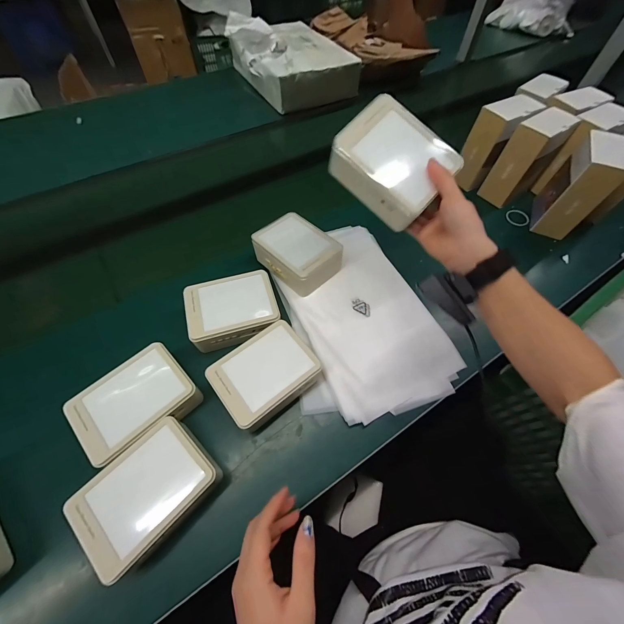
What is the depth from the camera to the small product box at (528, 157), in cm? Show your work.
Edges: (560, 109), (489, 203)
True size across the view ≈ 25.7 cm
Apparent size = sqrt((560 - 489)^2 + (203 - 109)^2) = 118 px
Focal length ≈ 290 px
Depth = focal length * true size / apparent size = 290 * 25.7 / 118 = 63.2 cm
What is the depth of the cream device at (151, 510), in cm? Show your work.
Edges: (84, 552), (204, 449)
True size across the view ≈ 19.8 cm
Apparent size = sqrt((204 - 84)^2 + (552 - 449)^2) = 158 px
Depth = focal length * true size / apparent size = 290 * 19.8 / 158 = 36.3 cm
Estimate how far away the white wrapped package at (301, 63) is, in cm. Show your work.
Edges: (232, 63), (361, 63)
True size across the view ≈ 41.4 cm
Apparent size = 361 - 232 = 129 px
Depth = focal length * true size / apparent size = 290 * 41.4 / 129 = 93.1 cm
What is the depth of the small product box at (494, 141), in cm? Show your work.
Edges: (531, 97), (458, 184)
True size across the view ≈ 25.6 cm
Apparent size = sqrt((531 - 458)^2 + (184 - 97)^2) = 114 px
Depth = focal length * true size / apparent size = 290 * 25.6 / 114 = 65.1 cm
